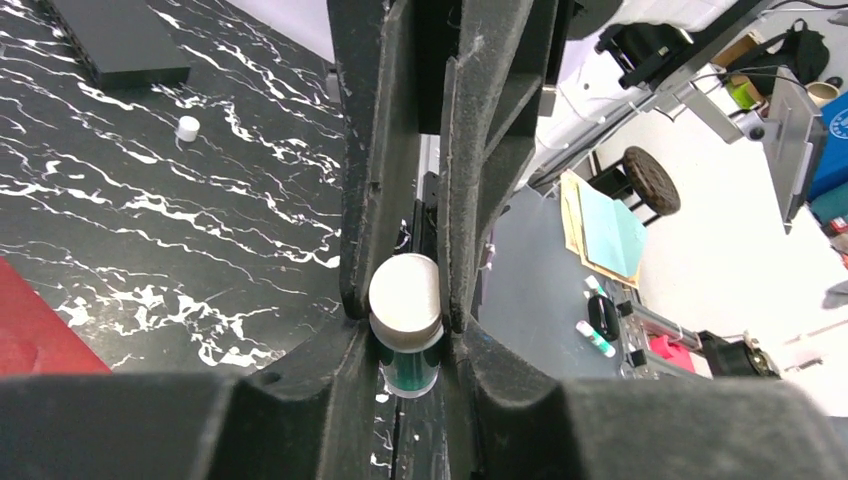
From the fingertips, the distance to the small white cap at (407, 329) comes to 5.6 cm.
